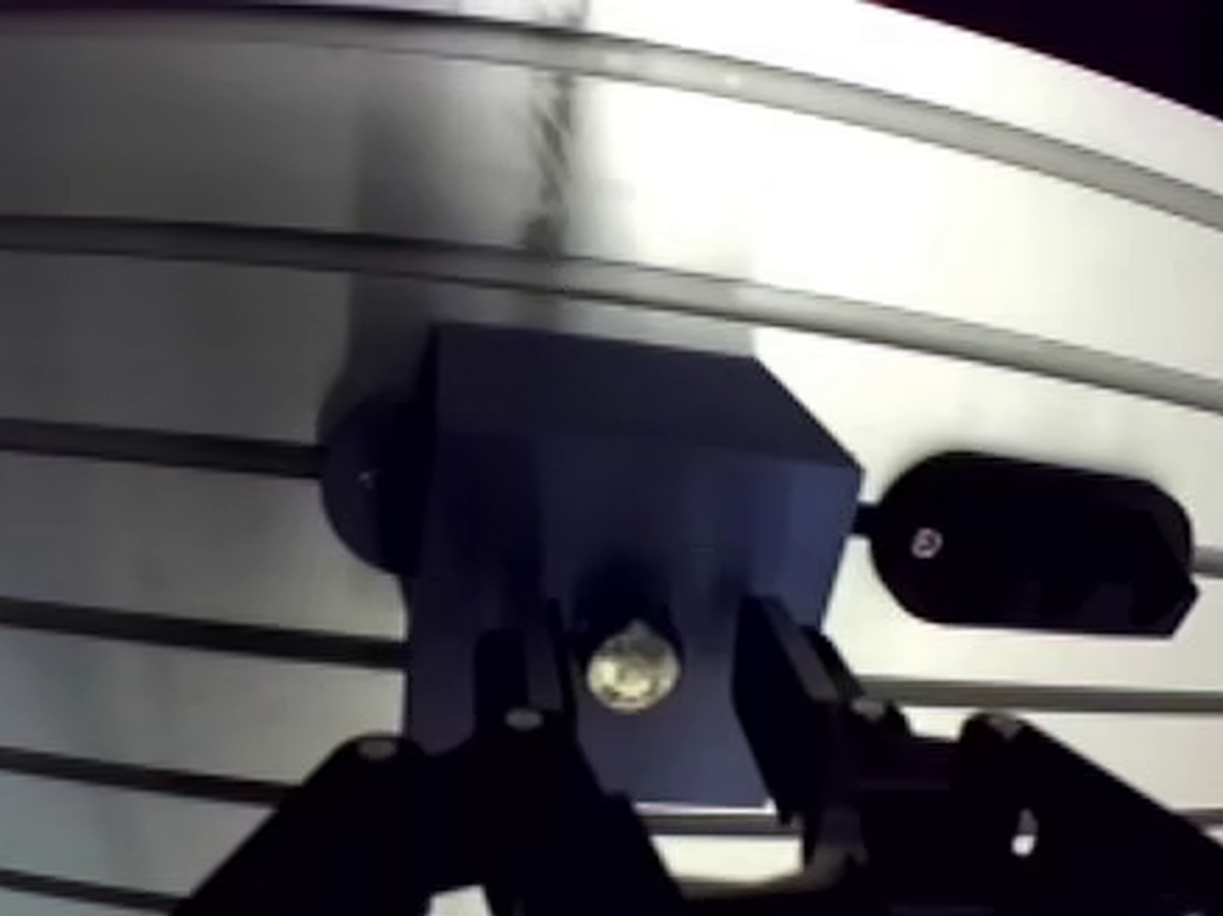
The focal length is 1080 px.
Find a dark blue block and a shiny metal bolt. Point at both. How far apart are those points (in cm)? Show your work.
Dark blue block: pixel (643, 481), depth ≈ 17.5 cm
Shiny metal bolt: pixel (635, 668), depth ≈ 18.0 cm
Offset across the image ≈ 3.2 cm
Depth offset = 18.0 - 17.5 = 0.5 cm
Total distance = √(offset across the image² + depth offset²) = √(3.2² + 0.5²) = 3.2 cm
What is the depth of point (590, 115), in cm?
21.5
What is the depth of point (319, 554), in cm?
25.9
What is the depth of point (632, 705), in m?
0.18
